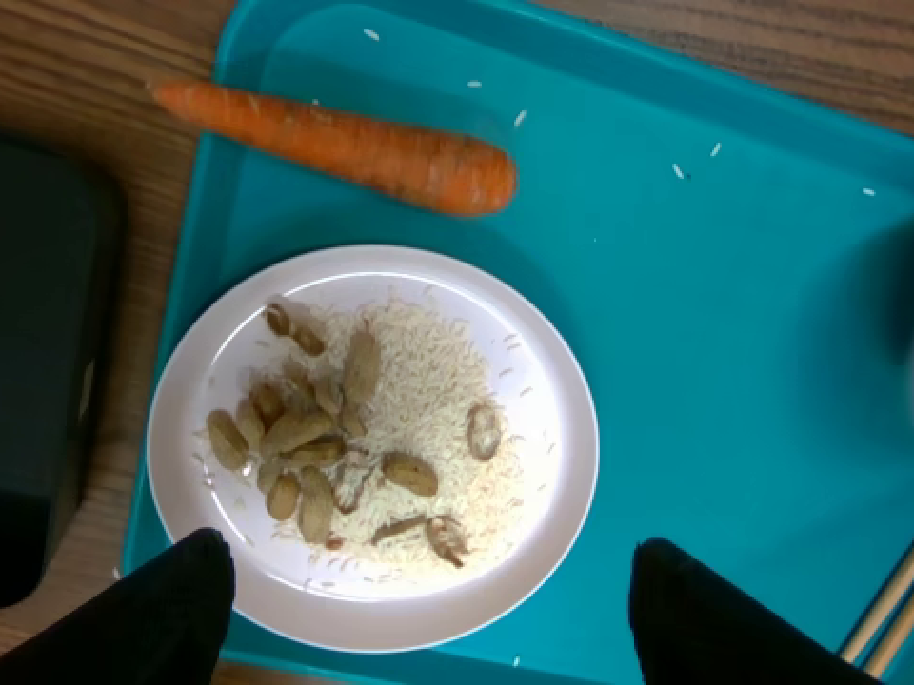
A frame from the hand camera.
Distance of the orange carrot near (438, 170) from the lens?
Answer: 0.218 m
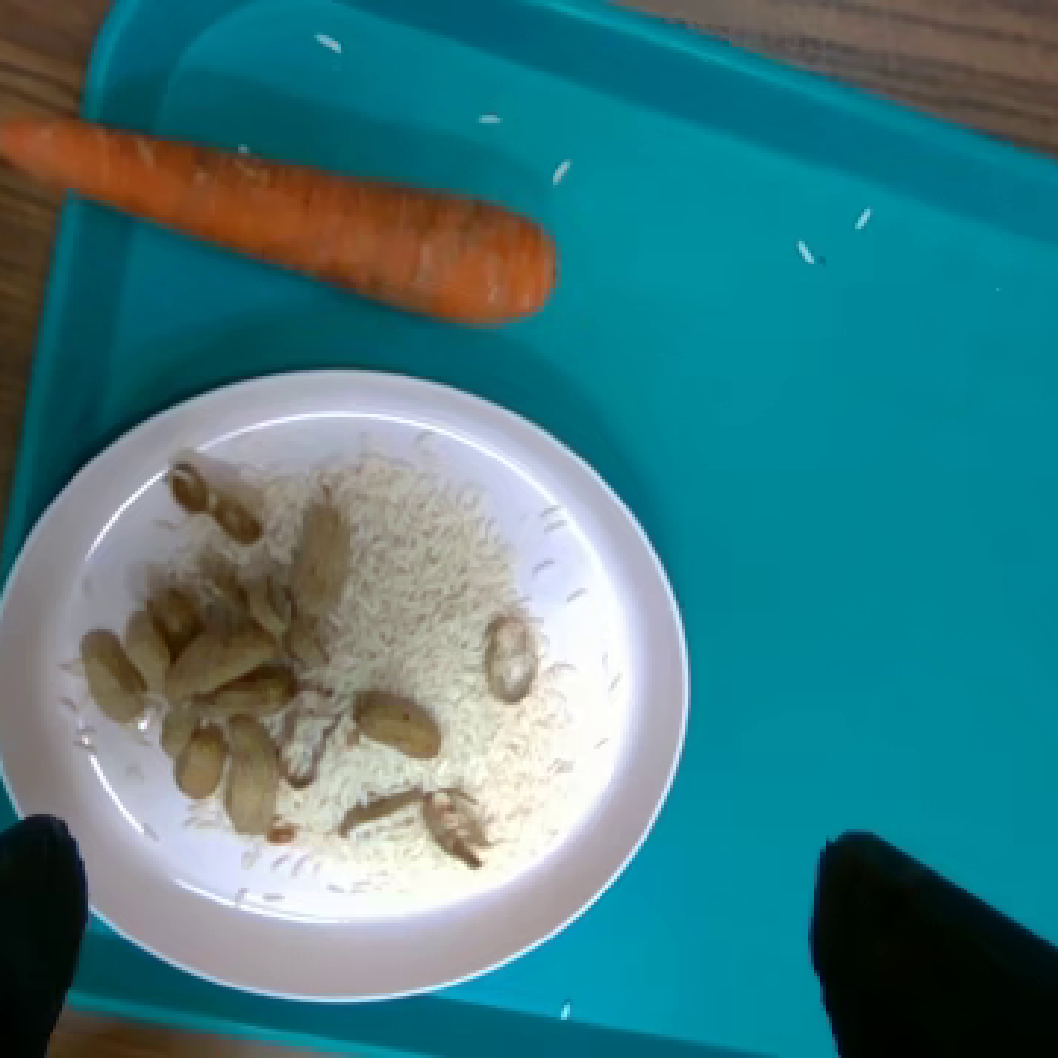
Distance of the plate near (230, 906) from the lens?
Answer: 0.287 m
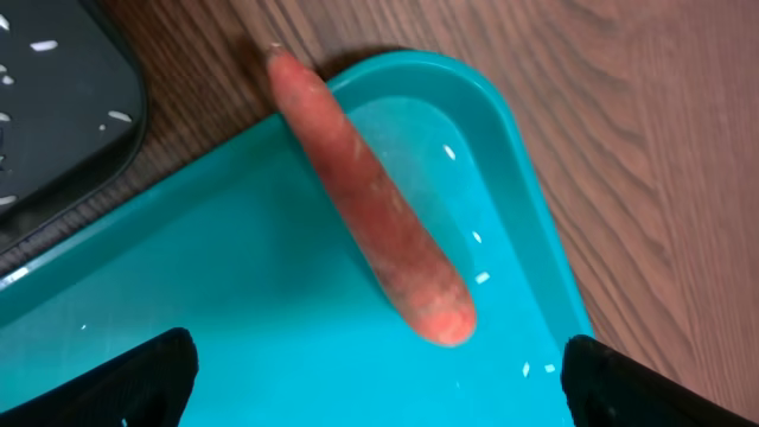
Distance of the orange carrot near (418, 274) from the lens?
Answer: 0.139 m
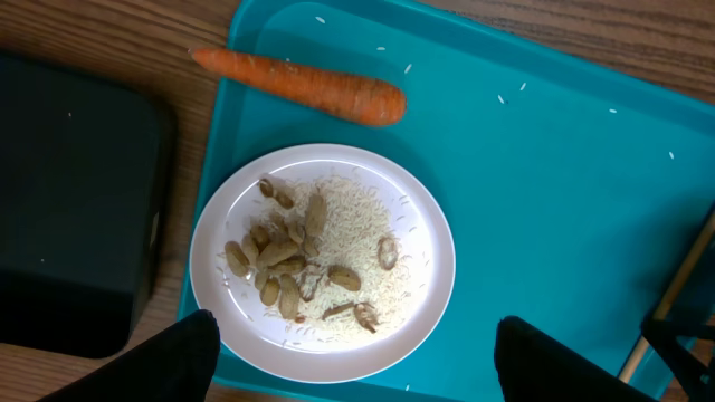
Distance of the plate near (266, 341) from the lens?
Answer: 0.286 m
